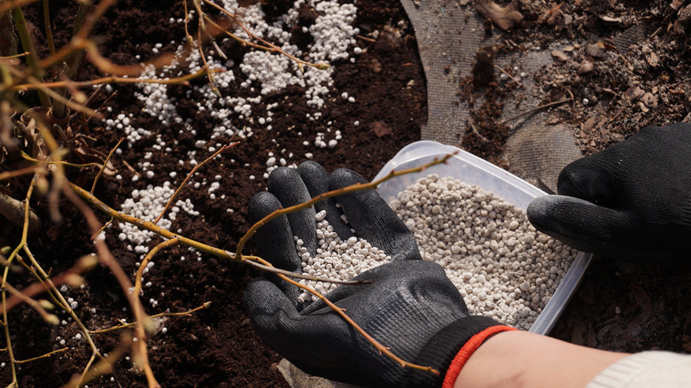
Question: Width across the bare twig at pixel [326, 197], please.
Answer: about 4 millimetres

